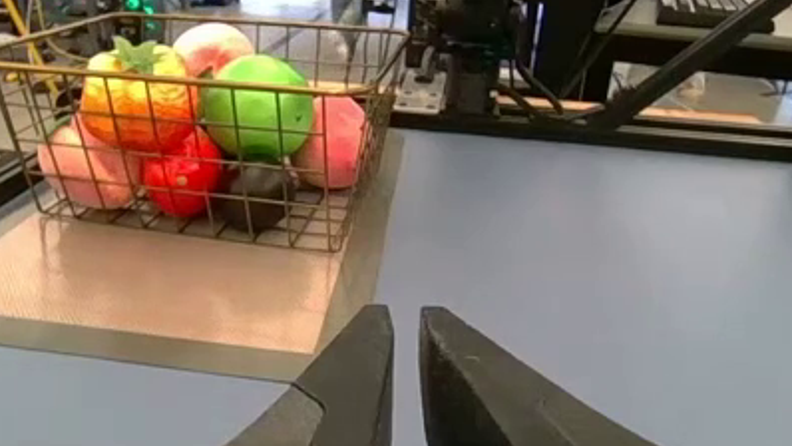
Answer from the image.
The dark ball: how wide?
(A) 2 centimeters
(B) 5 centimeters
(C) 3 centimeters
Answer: B
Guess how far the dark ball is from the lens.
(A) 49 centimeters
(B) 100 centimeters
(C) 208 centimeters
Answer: A
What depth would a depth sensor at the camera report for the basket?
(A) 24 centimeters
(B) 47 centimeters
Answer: B
